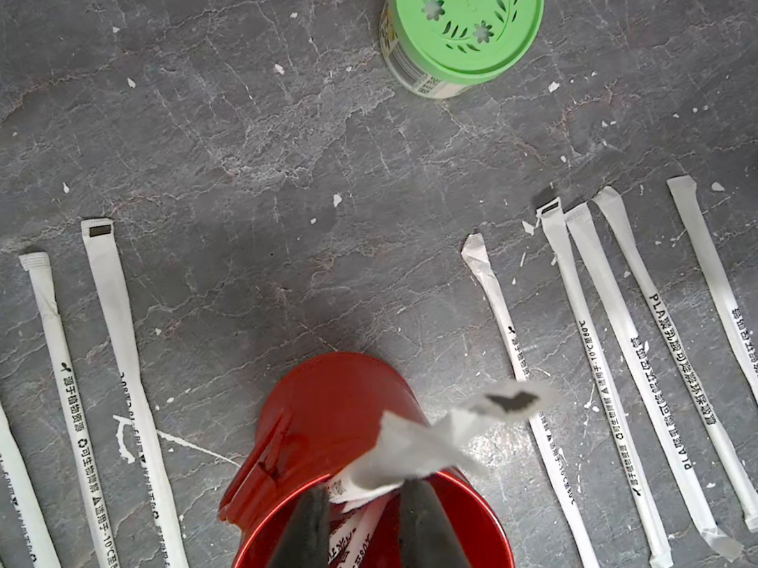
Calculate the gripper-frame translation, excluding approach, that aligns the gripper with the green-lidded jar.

Adjust 42 millimetres right and 84 millimetres up.

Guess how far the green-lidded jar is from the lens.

It's 204 millimetres away.

